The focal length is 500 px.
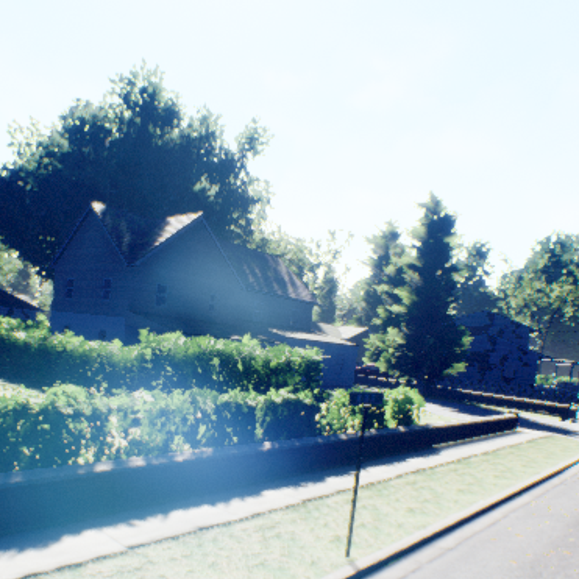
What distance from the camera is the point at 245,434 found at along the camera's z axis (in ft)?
35.7

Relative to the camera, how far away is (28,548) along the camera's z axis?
18.2 ft

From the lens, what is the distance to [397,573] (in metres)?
6.92

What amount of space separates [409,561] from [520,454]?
12.3m

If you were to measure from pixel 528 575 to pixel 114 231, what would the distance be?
30.3 metres

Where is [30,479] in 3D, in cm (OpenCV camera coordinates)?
(-360, 264, 622)

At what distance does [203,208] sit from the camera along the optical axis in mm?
45318

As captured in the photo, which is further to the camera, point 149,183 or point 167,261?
point 149,183

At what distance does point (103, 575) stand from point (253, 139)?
54.3 m

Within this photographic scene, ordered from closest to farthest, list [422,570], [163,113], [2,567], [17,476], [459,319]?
[2,567] < [17,476] < [422,570] < [163,113] < [459,319]

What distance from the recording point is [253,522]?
7708mm

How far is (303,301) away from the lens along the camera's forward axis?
148ft

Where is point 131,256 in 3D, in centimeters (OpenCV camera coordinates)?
(-1015, -202, 3124)

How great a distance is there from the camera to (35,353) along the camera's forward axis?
21367 millimetres

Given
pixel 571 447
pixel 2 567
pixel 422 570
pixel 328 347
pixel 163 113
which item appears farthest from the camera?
pixel 163 113

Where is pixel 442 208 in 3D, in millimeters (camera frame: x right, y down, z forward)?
(11717, -6076, 43210)

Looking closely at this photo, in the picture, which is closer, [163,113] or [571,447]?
[571,447]

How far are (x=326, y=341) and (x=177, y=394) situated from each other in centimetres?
3105

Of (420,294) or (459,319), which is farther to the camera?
(459,319)

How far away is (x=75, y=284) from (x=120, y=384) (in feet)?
64.1

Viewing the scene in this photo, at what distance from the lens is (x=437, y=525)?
900 cm

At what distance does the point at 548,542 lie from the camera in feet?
30.6

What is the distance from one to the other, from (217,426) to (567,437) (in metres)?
20.8
